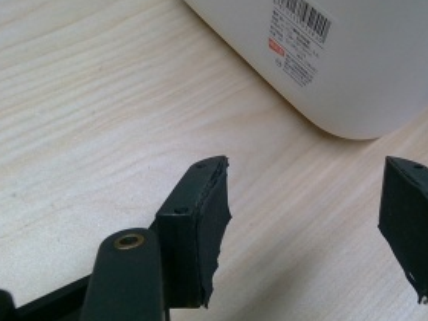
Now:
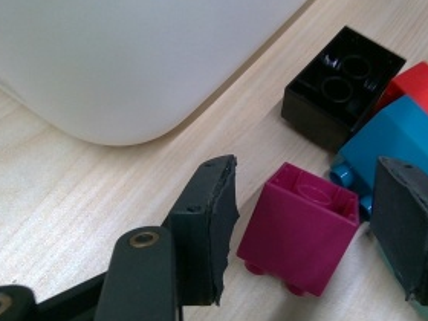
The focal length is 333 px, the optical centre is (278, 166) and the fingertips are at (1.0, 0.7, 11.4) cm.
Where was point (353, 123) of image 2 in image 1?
out of view
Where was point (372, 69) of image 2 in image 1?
out of view
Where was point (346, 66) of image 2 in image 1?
out of view
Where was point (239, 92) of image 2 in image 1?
[424, 116]
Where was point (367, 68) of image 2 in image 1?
out of view
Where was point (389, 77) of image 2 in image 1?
out of view
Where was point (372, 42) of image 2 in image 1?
out of view
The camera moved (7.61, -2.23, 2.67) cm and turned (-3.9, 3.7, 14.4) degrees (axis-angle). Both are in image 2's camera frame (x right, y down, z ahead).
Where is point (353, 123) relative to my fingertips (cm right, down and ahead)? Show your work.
In image 1: out of view, so can't triangulate
Estimated depth ≈ 13.2 cm
Right of the camera = (x − centre x) × depth / focal length = (353 − 278) × 13.2 / 333 = 3.0 cm
Down from the camera = (y − centre y) × depth / focal length = (123 − 166) × 13.2 / 333 = -1.7 cm
Offset = (right, down, depth) − fingertips = (3.0, -1.7, 13.2) − (1.0, 0.7, 11.4) = (2.0, -2.4, 1.8) cm
Between the fingers? no
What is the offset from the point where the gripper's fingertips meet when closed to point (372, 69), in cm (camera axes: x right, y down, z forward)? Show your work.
In image 1: out of view, so can't triangulate
Estimated depth ≈ 14.3 cm
Right of the camera = (x − centre x) × depth / focal length = (372 − 278) × 14.3 / 333 = 4.0 cm
Down from the camera = (y − centre y) × depth / focal length = (69 − 166) × 14.3 / 333 = -4.2 cm
Offset = (right, down, depth) − fingertips = (4.0, -4.2, 14.3) − (1.0, 0.7, 11.4) = (3.0, -4.9, 2.9) cm
Between the fingers? no
